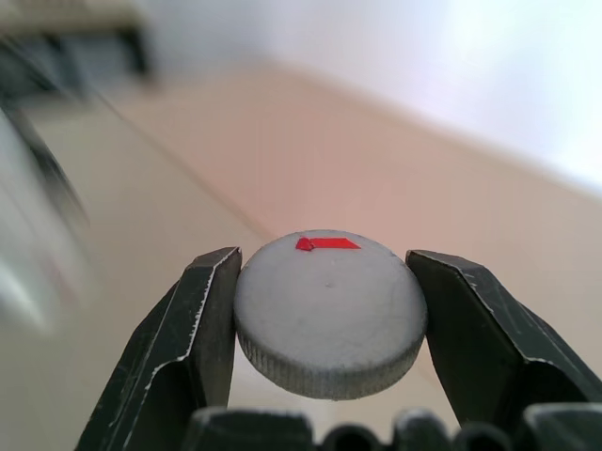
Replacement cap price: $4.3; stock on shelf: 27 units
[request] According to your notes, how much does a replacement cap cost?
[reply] $4.3
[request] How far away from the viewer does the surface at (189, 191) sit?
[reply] 0.447 m
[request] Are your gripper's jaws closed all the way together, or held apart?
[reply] The jaws are held apart by something between them.
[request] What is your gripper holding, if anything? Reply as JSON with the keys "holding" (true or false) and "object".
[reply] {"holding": true, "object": "round grey lid or cap"}
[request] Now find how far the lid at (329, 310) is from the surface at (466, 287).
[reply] 0.029 m
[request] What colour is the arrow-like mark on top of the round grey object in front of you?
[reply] Red
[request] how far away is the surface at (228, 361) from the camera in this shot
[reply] 0.080 m
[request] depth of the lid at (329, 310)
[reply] 0.083 m
